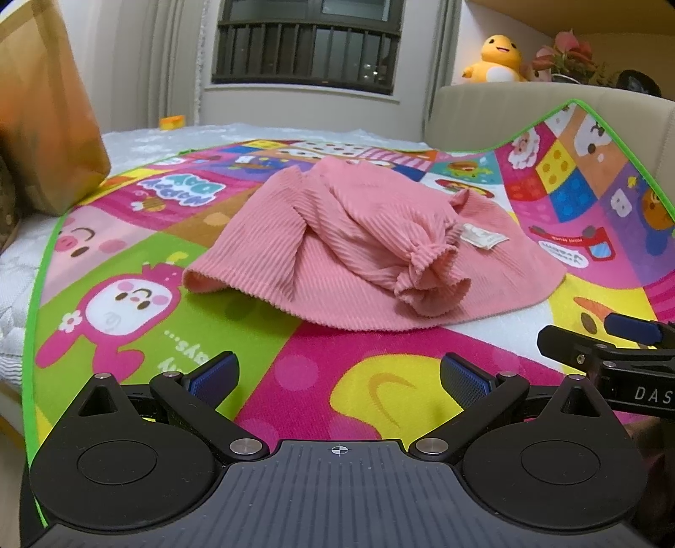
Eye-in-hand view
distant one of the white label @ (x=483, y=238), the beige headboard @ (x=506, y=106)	beige headboard
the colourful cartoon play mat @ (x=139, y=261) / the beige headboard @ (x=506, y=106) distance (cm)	95.6
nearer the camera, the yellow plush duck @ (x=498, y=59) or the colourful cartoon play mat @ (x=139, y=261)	colourful cartoon play mat
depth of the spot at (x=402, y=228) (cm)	23.3
